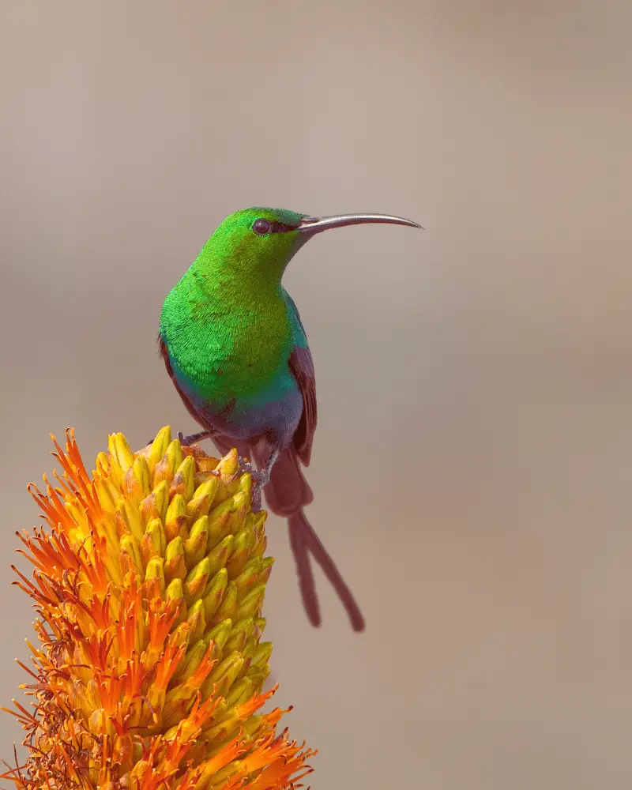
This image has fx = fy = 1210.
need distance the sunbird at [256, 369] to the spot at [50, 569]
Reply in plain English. The estimated distance from the spot at [50, 569] to the sunbird at [256, 369] is 8.2 cm.
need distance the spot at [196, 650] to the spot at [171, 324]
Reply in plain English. The estimated distance from the spot at [171, 324] to the spot at [196, 650] is 10.2 cm.
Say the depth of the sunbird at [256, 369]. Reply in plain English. The sunbird at [256, 369] is at a depth of 32.9 cm.
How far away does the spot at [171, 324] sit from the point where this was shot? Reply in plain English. The distance from the camera to the spot at [171, 324] comes out to 33.5 cm.
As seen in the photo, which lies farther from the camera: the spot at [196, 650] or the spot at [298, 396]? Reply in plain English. Measured from the camera, the farther of the spot at [196, 650] and the spot at [298, 396] is the spot at [298, 396].
